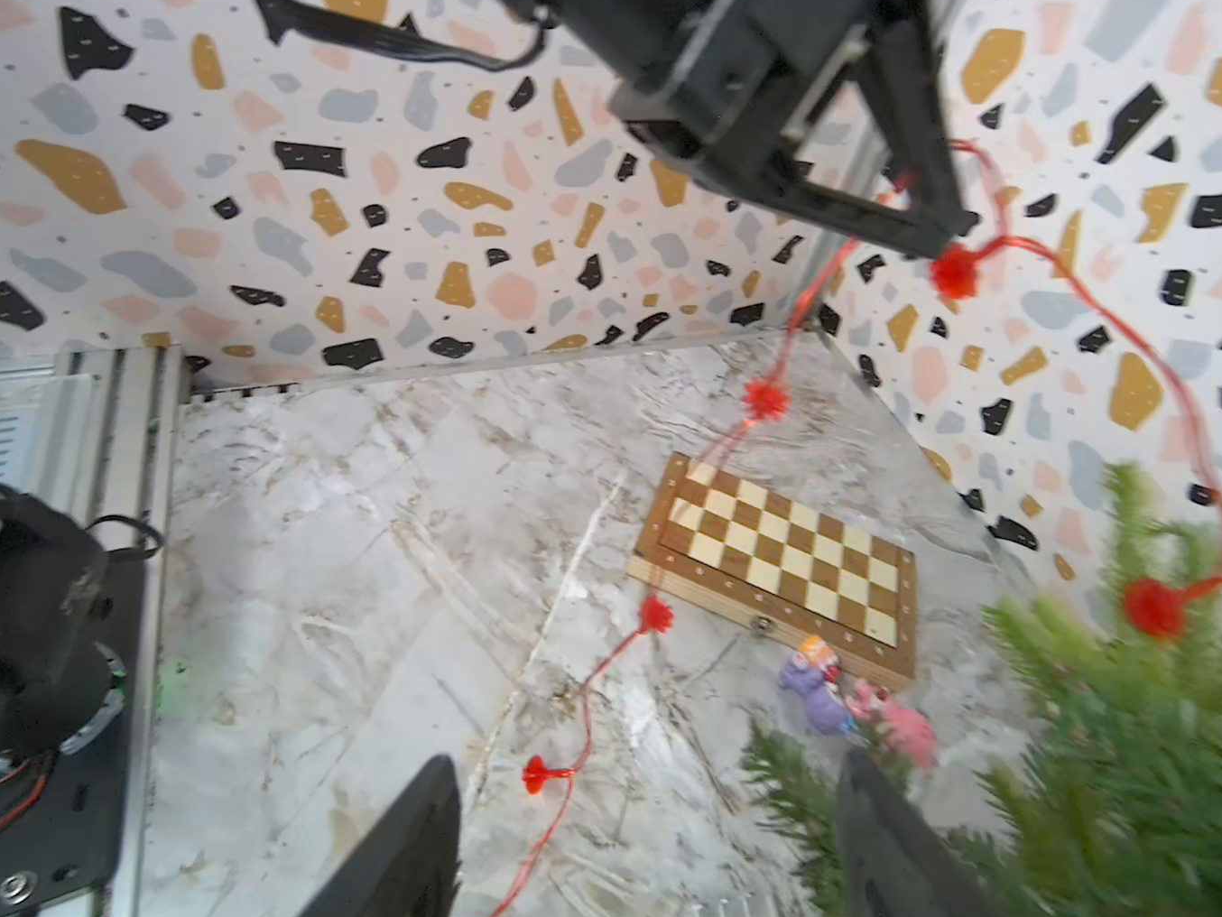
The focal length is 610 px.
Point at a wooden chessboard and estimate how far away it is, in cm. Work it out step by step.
Position in the image: (737, 549)
Edge pixels: (650, 511), (915, 625)
Size in pixels = √((915 - 650)² + (625 - 511)²) = 288 px
Physical size ≈ 23.8 cm
Depth = focal length × physical size / size in pixels = 610 × 23.8 / 288 = 50.4 cm
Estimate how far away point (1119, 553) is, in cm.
22.6
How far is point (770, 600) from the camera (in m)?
0.49
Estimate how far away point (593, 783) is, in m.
0.40
